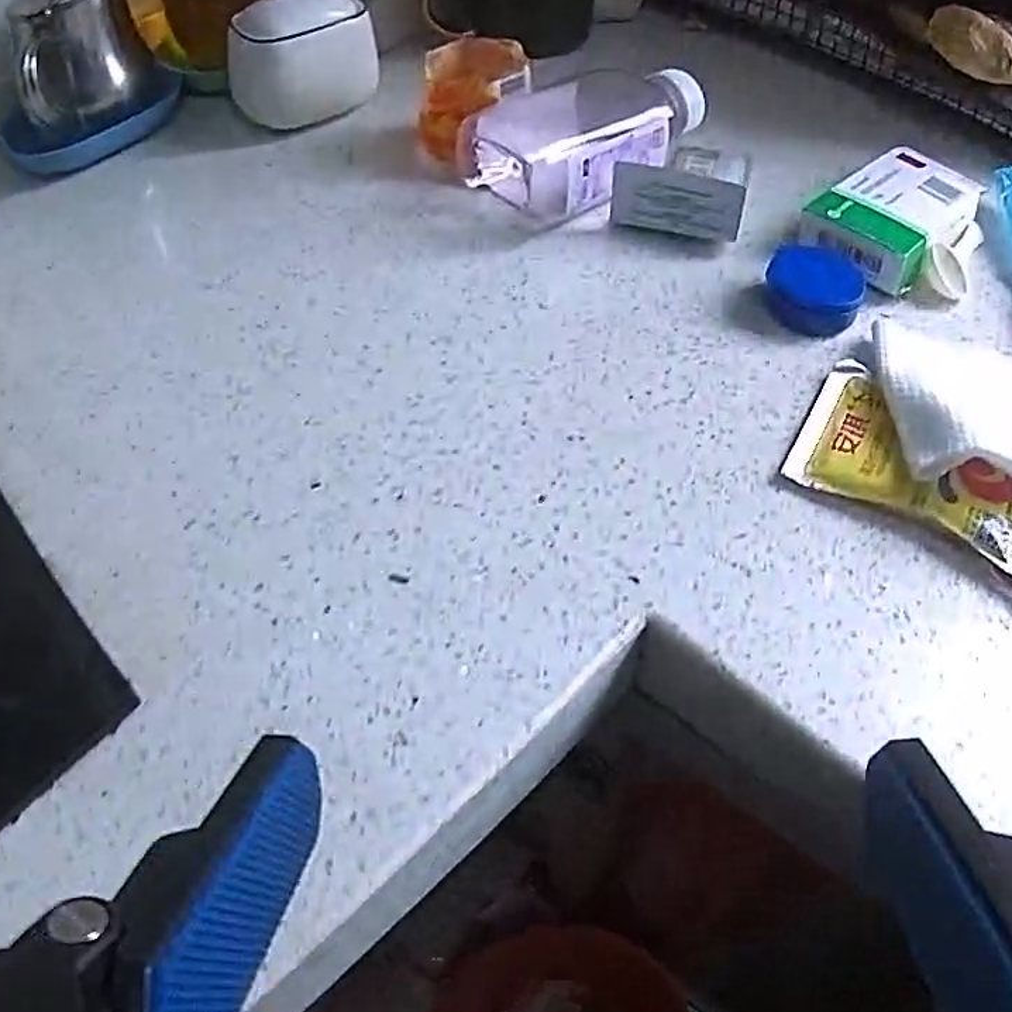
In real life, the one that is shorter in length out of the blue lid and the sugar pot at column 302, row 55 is the blue lid.
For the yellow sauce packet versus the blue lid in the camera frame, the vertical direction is down.
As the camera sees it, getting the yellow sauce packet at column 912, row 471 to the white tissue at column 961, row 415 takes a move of 22 millimeters right, 22 millimeters up and 1 millimeter forward.
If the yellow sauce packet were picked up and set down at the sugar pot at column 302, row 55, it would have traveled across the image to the left.
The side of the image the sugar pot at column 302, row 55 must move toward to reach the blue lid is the right.
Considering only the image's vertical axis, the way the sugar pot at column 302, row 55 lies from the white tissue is up.
